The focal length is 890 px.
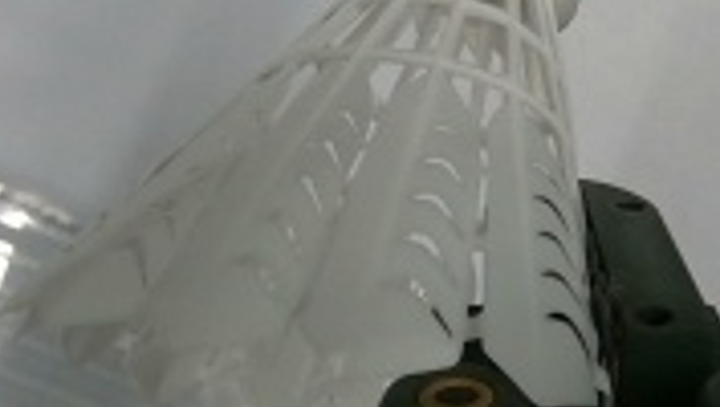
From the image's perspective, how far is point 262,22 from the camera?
275 millimetres

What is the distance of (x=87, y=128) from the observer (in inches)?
10.75

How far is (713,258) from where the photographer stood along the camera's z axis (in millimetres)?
269

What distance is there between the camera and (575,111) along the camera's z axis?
27.3cm

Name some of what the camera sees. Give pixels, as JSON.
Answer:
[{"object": "white shuttlecock", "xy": [412, 148]}]

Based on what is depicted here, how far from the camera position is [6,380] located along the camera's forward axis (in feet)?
0.879

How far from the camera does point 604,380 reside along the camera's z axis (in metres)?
0.082

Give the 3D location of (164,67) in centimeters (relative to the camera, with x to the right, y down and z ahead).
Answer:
(-5.7, -4.0, 27.4)

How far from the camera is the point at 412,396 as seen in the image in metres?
0.075

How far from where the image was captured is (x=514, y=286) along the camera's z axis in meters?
0.090
